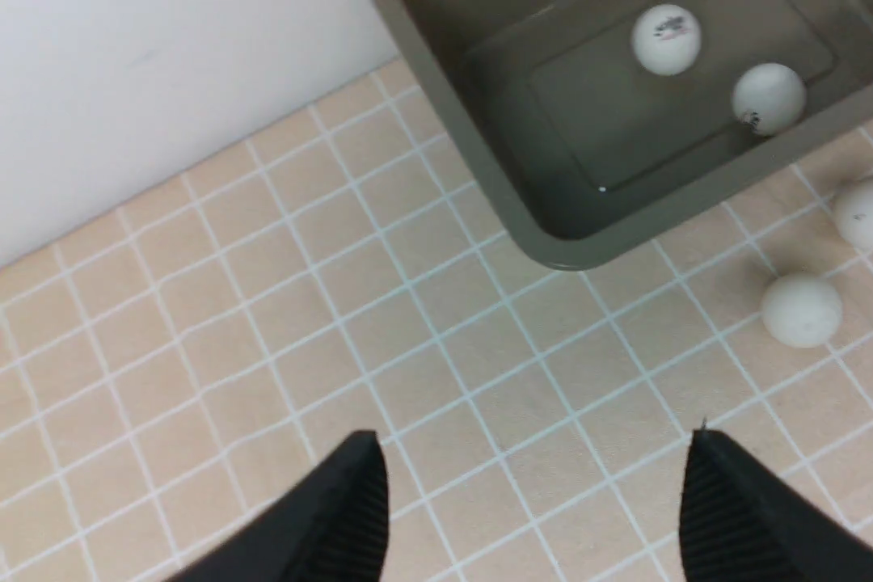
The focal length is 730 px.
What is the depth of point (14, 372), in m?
0.46
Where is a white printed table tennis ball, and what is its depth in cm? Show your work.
Location: (803, 308)
Edges: (802, 273), (802, 347)
Apparent span = 347 − 273 = 74 px
Actual span ≈ 3.9 cm
Depth = focal length × actual span ÷ apparent span = 730 × 3.9 ÷ 74 = 38.5 cm
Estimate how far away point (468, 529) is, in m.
0.40
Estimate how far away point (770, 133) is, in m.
0.43
